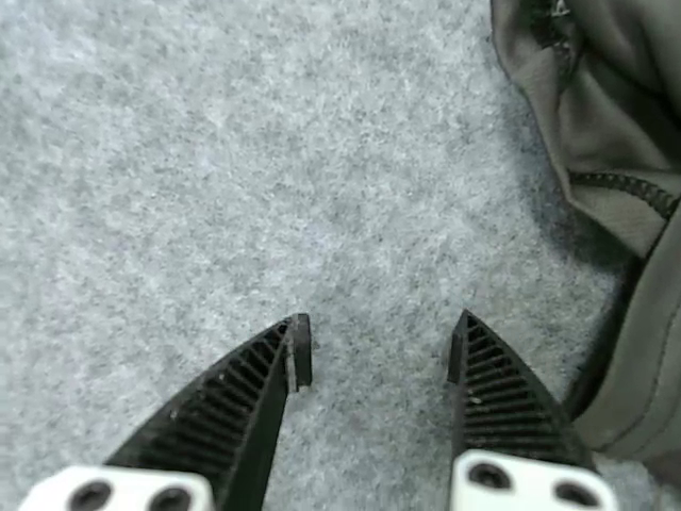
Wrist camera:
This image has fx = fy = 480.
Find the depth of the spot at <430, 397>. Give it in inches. Estimated at 5.1 in.
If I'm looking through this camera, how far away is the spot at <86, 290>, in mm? The camera is 128 mm from the spot at <86, 290>.
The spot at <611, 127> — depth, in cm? Around 12.2 cm.
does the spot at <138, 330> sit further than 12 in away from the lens No.
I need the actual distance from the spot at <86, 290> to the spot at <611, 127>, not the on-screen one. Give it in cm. Roughly 14.1 cm.
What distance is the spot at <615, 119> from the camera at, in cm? 12.1 cm, roughly.
